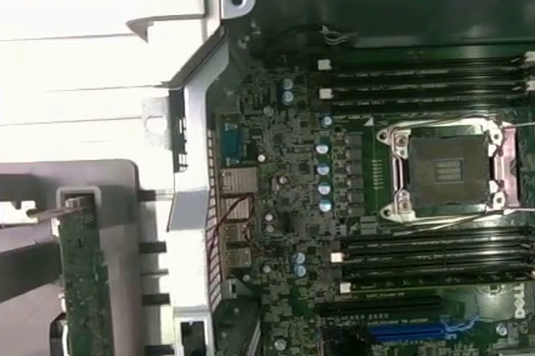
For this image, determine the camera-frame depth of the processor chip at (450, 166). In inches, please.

14.1

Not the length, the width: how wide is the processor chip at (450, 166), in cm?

5.8

